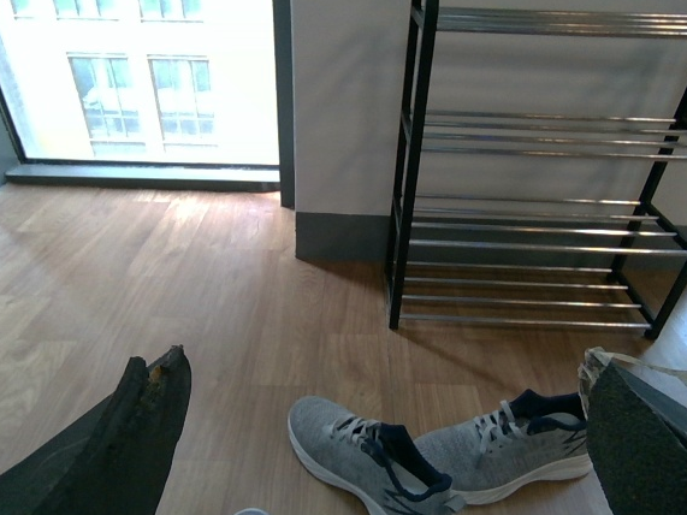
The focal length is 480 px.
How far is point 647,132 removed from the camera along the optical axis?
2.622ft

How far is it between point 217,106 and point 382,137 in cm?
75.1

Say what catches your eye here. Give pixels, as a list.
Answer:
- rack (543, 172)

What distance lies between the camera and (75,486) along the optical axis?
6.3 centimetres

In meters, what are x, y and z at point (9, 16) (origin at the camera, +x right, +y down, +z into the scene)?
(-0.904, -0.652, 1.282)

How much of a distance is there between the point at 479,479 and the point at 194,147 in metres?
1.282

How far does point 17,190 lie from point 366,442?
1322mm

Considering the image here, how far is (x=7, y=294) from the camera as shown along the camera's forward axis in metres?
0.924

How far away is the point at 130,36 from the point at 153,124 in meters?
0.247

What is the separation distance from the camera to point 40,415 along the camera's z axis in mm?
676

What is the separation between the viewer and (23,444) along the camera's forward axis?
0.637m

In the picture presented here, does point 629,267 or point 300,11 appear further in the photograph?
point 629,267

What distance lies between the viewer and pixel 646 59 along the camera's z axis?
2.469ft

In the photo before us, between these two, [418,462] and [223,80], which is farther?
[223,80]

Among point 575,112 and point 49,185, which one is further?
point 49,185

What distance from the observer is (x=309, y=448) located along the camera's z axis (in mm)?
577

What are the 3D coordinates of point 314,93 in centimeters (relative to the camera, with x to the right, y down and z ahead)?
(-5.0, -28.6, 83.9)

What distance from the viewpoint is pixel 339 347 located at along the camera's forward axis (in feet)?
2.621
